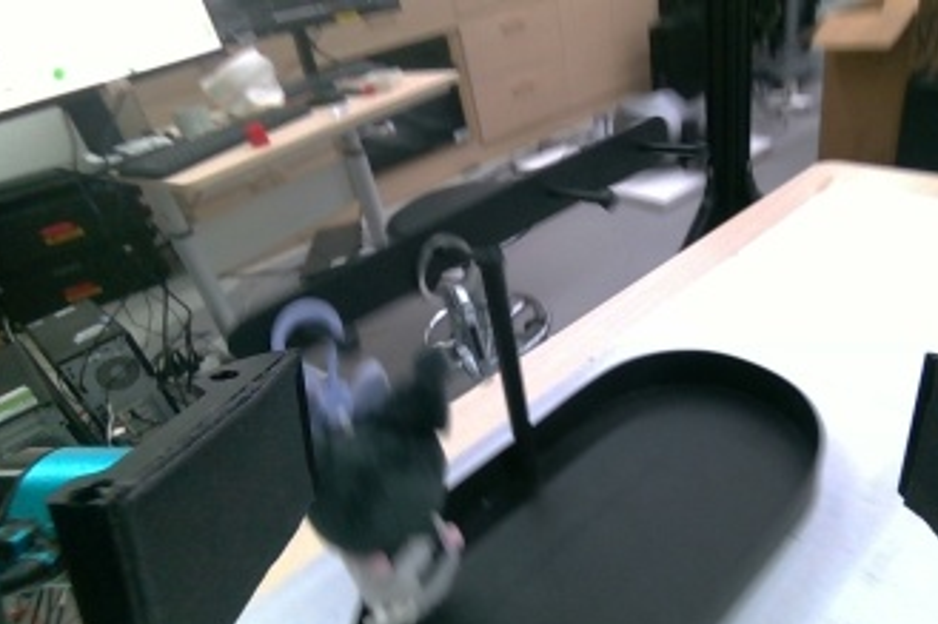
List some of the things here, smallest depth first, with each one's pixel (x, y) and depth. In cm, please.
- black keyboard: [169, 160]; 123.2 cm
- white plastic bag: [246, 84]; 150.4 cm
- wooden drawer cabinet: [511, 38]; 273.3 cm
- wooden drawer cabinet: [506, 104]; 286.2 cm

